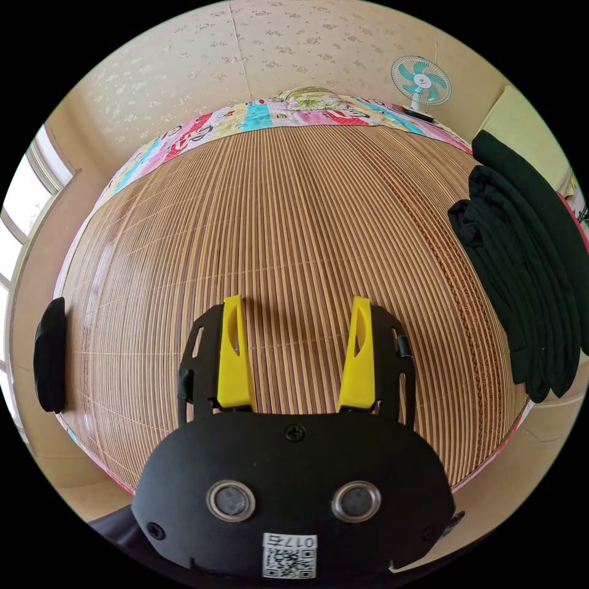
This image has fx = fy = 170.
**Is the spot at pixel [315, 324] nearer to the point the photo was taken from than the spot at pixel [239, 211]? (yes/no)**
Yes

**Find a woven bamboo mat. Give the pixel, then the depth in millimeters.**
[294, 220], 205mm

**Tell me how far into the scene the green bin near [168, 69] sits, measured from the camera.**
I can't spot any green bin.

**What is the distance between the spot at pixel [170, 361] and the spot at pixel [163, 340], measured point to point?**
26mm

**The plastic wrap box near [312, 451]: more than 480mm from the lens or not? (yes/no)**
This photo doesn't show any plastic wrap box.

